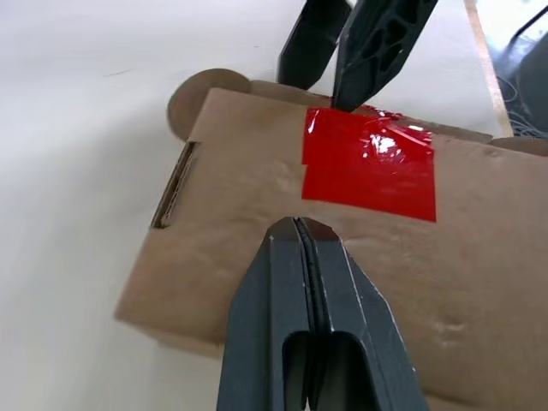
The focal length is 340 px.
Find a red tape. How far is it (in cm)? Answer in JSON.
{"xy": [366, 162], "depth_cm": 11.9}
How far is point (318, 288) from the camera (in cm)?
6.5
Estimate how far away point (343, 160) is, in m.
0.118
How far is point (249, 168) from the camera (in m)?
0.115
